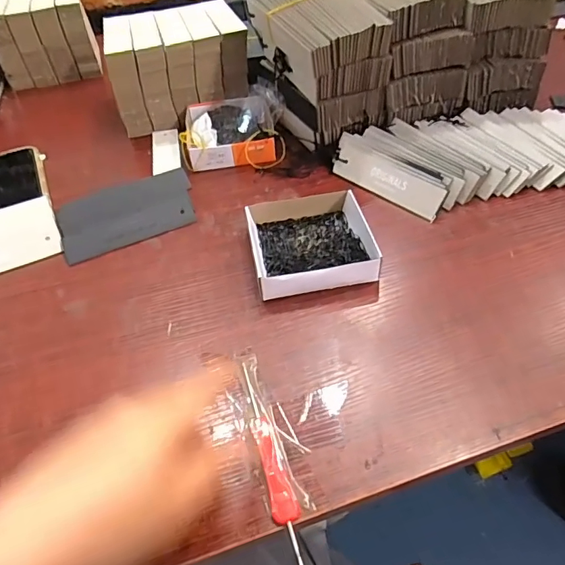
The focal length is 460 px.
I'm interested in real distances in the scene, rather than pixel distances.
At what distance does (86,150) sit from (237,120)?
0.631 feet

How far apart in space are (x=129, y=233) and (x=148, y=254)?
0.126ft

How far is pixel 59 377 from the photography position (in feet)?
1.15

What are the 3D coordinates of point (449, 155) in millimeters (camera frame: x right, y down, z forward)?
(176, -133, 471)

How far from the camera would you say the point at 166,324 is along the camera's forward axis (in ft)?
1.23

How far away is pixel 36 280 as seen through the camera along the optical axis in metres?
0.42

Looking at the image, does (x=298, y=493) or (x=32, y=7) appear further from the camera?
(x=32, y=7)

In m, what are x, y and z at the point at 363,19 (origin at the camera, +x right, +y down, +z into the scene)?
(0.080, -0.260, 0.441)

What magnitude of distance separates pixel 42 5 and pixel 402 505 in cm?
110.3

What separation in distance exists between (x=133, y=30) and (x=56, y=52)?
210mm

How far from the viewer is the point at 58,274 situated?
0.43 meters

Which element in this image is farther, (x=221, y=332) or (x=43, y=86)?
(x=43, y=86)

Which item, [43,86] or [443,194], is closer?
[443,194]

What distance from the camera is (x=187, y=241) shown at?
0.44m

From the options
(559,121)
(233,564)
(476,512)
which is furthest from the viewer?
(476,512)

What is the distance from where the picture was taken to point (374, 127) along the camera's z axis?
0.51 meters

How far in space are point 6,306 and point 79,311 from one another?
72 mm

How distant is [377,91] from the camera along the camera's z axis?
0.50 meters

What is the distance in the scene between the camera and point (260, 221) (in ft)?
1.46

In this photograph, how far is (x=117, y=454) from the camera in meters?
0.20

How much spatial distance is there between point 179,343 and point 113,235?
15.6 centimetres

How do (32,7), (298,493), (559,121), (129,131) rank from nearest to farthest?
(298,493) < (559,121) < (129,131) < (32,7)

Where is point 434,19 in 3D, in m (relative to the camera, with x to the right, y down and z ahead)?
(0.159, -0.276, 0.466)
